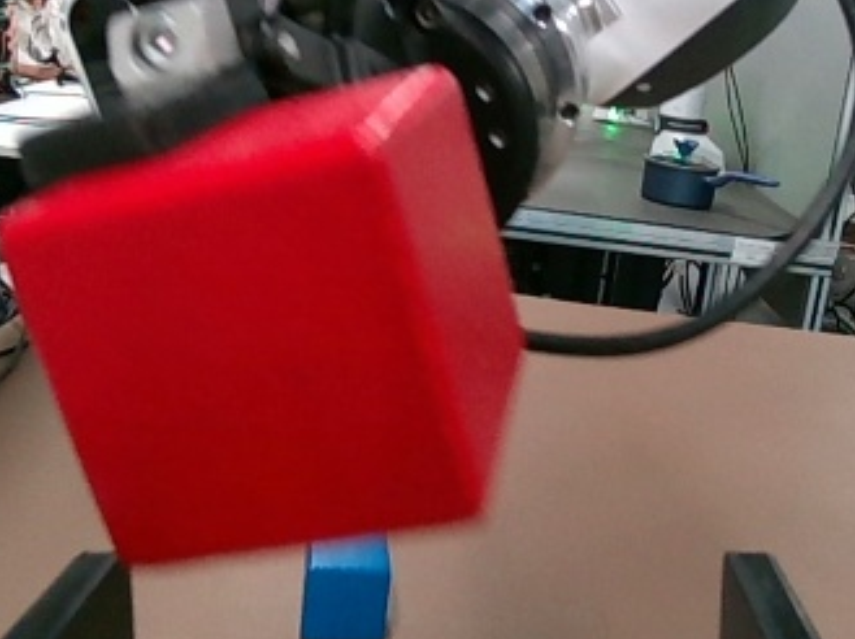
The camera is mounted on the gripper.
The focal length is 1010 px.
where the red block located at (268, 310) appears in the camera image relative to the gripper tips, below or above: Above
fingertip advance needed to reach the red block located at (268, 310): 1.0 inches
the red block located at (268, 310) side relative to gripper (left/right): Left
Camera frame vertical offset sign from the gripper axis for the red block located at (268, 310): Up
